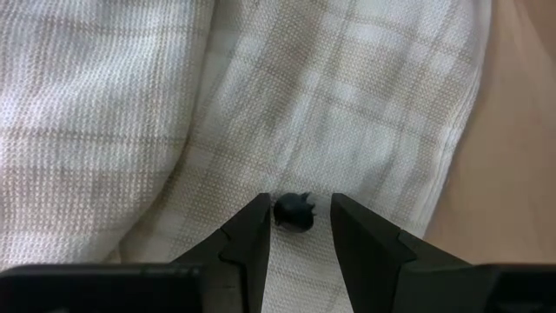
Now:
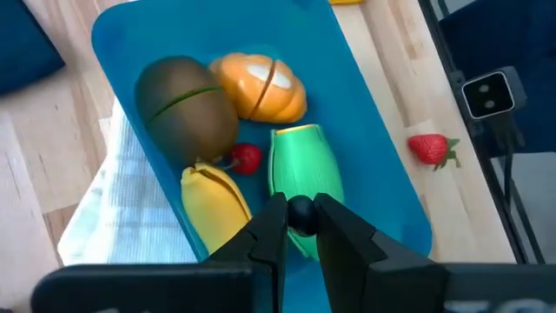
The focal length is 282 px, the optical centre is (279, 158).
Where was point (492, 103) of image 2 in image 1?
out of view
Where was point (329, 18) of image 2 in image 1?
out of view
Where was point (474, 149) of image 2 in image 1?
out of view
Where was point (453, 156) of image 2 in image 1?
out of view
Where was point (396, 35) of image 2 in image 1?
out of view
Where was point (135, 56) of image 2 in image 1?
out of view
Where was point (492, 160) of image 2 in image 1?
out of view
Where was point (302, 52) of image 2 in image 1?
out of view
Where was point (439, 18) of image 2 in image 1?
out of view
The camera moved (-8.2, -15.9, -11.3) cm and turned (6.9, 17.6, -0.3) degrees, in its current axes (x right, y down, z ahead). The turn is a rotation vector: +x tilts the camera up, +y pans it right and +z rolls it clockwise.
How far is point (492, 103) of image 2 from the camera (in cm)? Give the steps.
In image 1: out of view, so can't triangulate
Depth by eye ≈ 30.1 cm
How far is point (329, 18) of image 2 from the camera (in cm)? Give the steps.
In image 1: out of view, so can't triangulate
Depth by eye ≈ 16.6 cm
